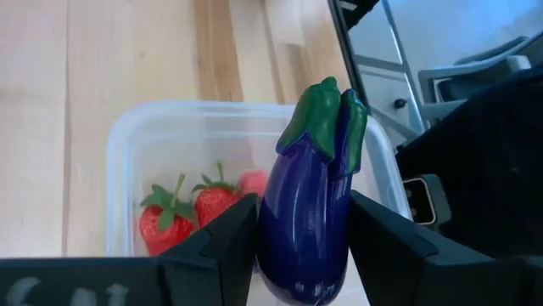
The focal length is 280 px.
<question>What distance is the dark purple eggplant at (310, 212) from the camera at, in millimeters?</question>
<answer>84</answer>
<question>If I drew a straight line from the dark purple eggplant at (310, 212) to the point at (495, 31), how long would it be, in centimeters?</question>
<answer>374.8</answer>
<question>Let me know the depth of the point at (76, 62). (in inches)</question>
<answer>7.8</answer>
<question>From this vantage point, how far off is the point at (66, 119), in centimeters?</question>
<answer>18.4</answer>
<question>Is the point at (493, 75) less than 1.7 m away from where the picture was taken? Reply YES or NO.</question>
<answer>YES.</answer>
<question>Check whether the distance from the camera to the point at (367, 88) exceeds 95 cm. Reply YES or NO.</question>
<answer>YES.</answer>
